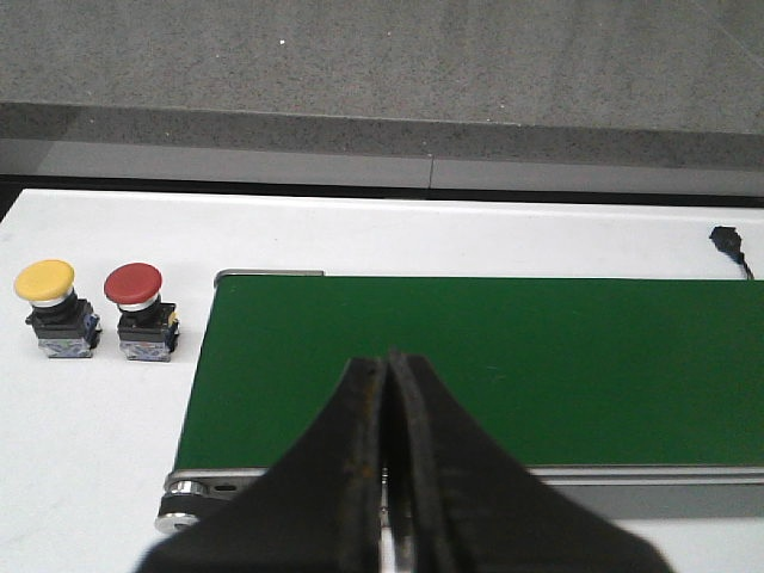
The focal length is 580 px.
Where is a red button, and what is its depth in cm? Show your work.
Pixel: (134, 283)
Opposite edges: (105, 283), (161, 283)
Size in the image = 161 - 105 = 56 px
True size ≈ 3.7 cm
Depth = focal length * true size / size in the image = 580 * 3.7 / 56 = 38.3 cm
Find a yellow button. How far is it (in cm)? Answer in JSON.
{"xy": [45, 279], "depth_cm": 41.1}
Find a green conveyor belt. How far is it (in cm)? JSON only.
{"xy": [581, 370], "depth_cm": 38.4}
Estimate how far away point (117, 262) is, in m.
0.529
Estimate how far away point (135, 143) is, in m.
0.568
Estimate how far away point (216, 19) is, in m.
0.686
